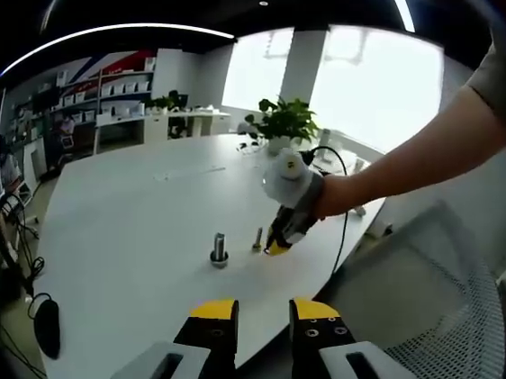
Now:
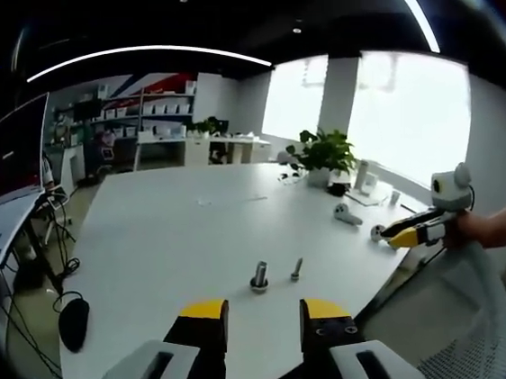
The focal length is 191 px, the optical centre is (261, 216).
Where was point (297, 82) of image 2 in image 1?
[260, 54]
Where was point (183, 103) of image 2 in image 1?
[142, 81]
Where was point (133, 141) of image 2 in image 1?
[92, 125]
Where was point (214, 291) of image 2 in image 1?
[176, 269]
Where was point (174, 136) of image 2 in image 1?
[132, 115]
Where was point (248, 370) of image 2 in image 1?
hidden
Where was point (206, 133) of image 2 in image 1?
[165, 109]
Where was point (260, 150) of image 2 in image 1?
[220, 122]
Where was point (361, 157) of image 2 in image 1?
[323, 126]
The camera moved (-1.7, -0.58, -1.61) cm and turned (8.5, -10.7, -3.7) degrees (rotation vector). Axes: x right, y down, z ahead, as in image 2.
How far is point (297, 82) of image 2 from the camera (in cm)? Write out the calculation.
Match in image 1: (260, 54)
Lens distortion: too large to triangulate
Depth: about 333.8 cm
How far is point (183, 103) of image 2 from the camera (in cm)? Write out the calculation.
Match in image 1: (142, 81)
Lens distortion: too large to triangulate
Depth: about 457.1 cm
